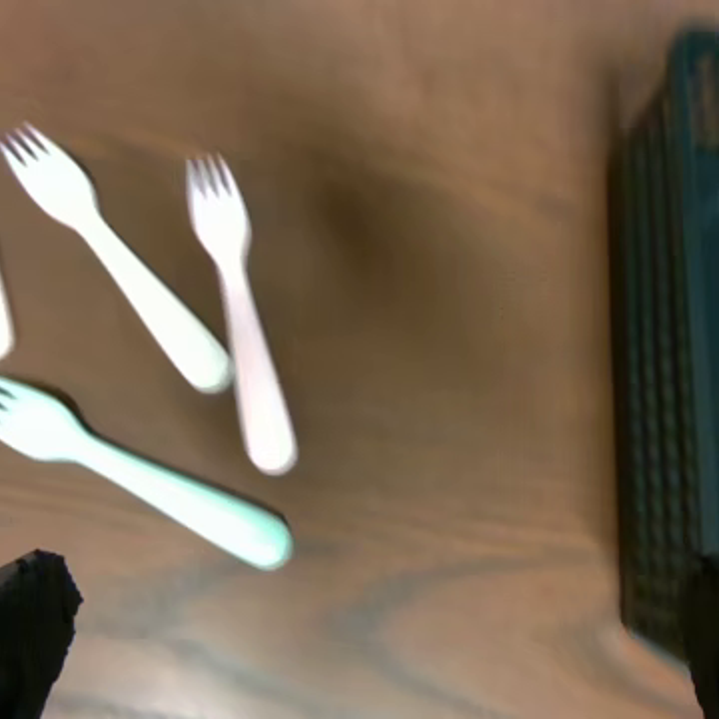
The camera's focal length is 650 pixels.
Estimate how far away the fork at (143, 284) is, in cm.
32.1
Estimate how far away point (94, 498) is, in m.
0.283
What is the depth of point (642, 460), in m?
0.289
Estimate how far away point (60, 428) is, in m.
0.283
